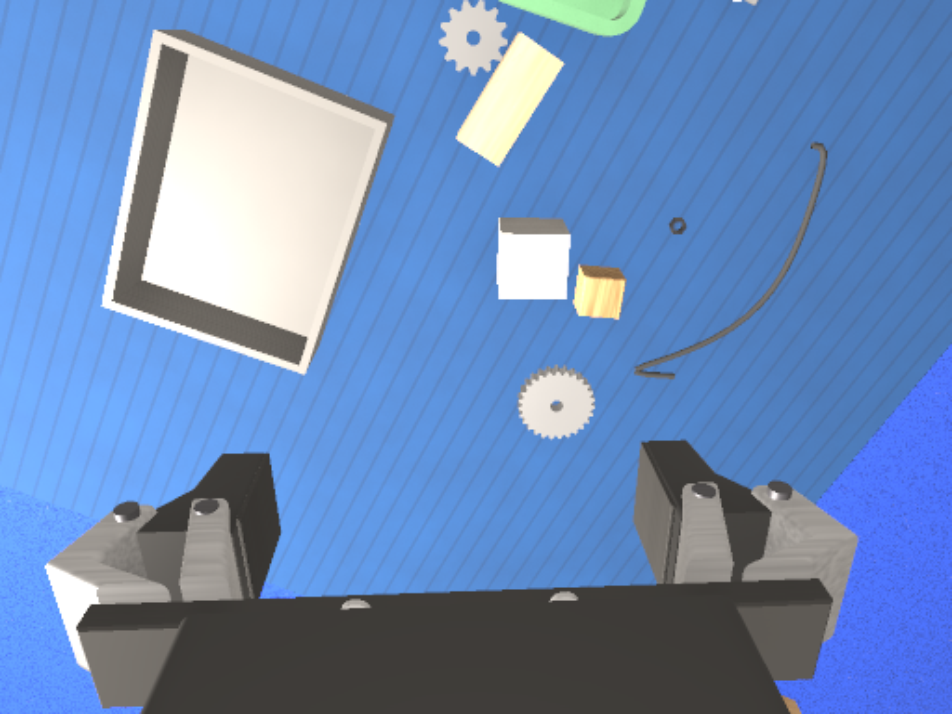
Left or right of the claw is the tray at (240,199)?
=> Left.
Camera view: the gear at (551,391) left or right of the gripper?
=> Right.
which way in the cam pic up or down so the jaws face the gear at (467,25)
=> Up.
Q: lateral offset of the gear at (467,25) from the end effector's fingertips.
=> 0.5 inches right.
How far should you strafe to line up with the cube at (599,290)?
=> 3.8 inches right.
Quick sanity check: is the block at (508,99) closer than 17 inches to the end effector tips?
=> Yes.
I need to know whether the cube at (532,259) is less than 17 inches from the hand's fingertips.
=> Yes.
